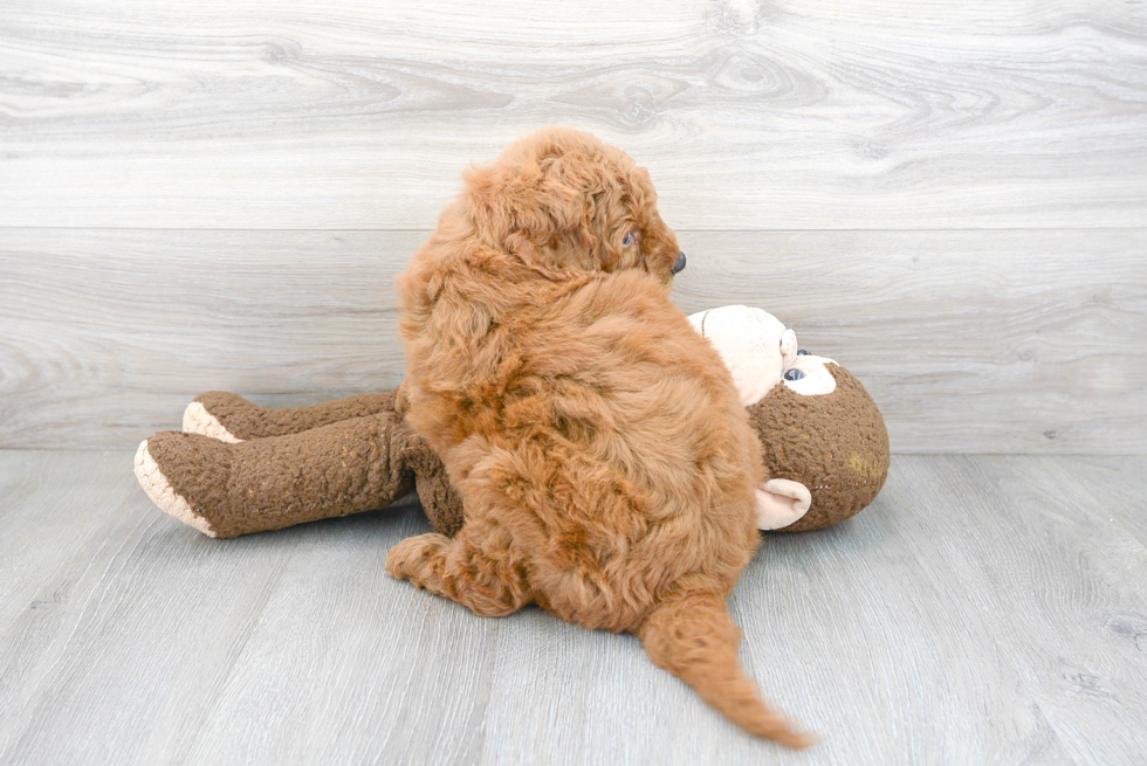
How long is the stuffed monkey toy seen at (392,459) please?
Probably 19.7 inches.
